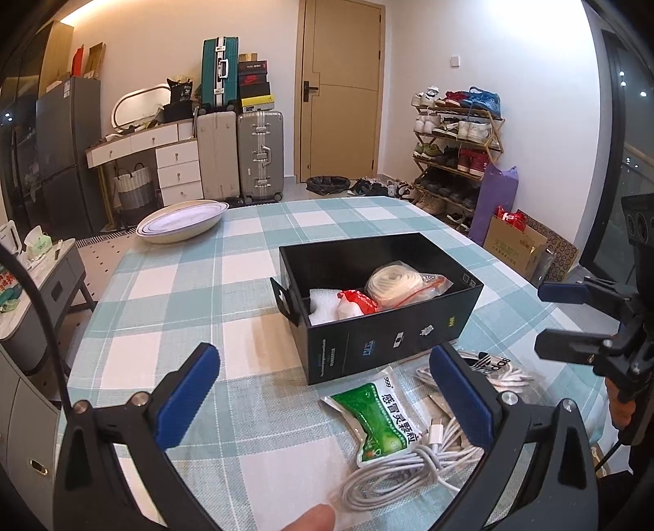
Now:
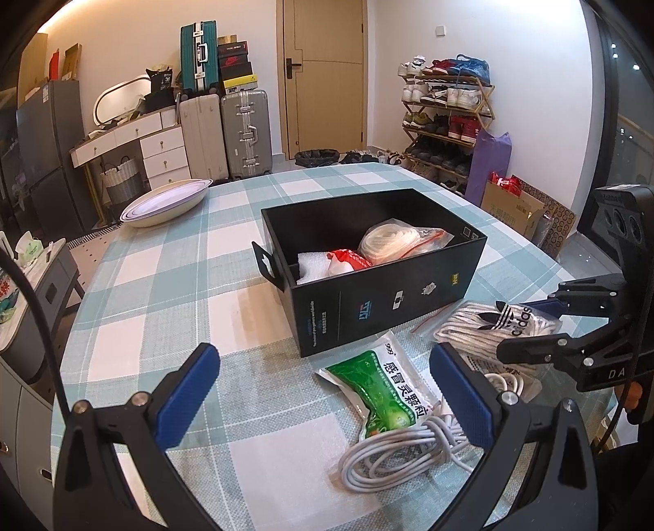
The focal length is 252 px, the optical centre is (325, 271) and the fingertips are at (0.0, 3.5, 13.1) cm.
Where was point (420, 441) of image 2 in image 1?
[410, 466]
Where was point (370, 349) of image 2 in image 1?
[371, 381]
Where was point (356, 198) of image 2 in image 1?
[366, 241]
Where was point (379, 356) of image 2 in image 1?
[378, 388]
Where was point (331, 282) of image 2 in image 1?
[341, 325]
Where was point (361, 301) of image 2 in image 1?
[366, 340]
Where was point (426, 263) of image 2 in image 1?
[426, 308]
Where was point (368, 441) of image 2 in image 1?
[366, 464]
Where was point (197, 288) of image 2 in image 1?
[212, 312]
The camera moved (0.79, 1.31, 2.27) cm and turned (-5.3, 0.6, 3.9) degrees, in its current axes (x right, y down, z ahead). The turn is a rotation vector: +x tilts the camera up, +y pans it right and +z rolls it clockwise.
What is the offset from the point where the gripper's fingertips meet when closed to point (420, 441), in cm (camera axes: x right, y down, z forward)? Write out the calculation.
Same point in image 1: (410, 466)
Lens distortion: too large to triangulate
Estimated depth ≈ 10.8 cm
Right of the camera ≈ 5.2 cm
Down from the camera ≈ 9.4 cm
From the fingertips = (right, down, depth) − fingertips = (5.2, 9.4, 10.8) − (0.0, 3.5, 13.1) = (5.2, 5.9, -2.3) cm
If I closed now, would that point be between the fingertips? no
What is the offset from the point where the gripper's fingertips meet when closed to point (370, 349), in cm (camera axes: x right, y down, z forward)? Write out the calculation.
Same point in image 1: (371, 381)
Lens distortion: small
With the camera's turn undone = (371, 381) rotated by (5.3, -0.6, -3.9) degrees = (373, 351)
Shift in x = 373 − 370 = 3 px, too small to triangulate
Estimated depth ≈ 19.1 cm
Right of the camera ≈ 3.6 cm
Down from the camera ≈ 6.1 cm
From the fingertips = (right, down, depth) − fingertips = (3.6, 6.1, 19.1) − (0.0, 3.5, 13.1) = (3.6, 2.6, 6.0) cm
If I closed now, would that point be between the fingertips? no
